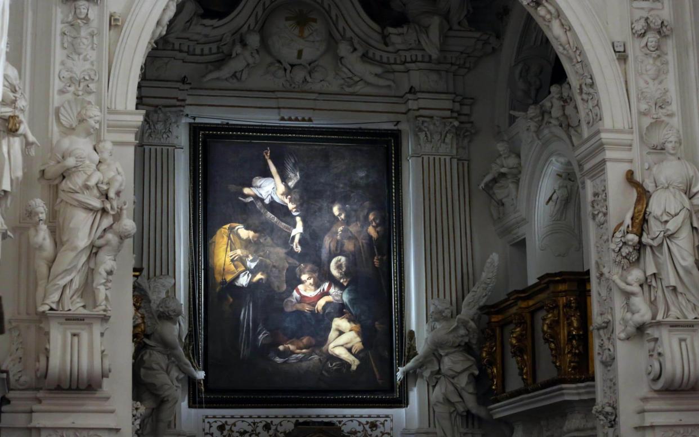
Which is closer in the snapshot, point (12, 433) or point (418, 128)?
point (12, 433)

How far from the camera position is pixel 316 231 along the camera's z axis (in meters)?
15.8

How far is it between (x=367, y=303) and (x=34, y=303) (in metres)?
6.54

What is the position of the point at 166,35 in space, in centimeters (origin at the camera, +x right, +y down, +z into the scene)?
(-237, -238, 1536)

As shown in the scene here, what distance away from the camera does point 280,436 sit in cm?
1483

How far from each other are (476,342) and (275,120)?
4022mm

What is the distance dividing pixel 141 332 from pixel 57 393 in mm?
3791

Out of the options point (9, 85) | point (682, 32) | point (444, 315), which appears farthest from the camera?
point (444, 315)

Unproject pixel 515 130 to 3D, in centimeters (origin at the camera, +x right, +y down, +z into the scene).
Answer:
(217, -115, 1549)

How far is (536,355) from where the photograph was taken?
44.0 ft

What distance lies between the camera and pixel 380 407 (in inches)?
602

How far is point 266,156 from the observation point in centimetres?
1582

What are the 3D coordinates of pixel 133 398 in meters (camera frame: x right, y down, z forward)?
(-2.55, 2.13, 13.95)

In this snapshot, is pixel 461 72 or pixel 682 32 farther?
pixel 461 72

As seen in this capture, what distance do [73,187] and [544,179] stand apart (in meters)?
6.68

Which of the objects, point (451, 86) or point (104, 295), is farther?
point (451, 86)

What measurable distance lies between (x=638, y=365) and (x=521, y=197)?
4.65 meters

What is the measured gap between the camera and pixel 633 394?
10.6 m

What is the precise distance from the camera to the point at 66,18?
1042 cm

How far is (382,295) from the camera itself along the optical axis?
15.7 m

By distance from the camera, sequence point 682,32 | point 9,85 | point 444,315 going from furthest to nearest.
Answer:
point 444,315 > point 682,32 > point 9,85

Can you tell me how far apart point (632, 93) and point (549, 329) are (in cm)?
278

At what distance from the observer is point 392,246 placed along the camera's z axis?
15.9 meters
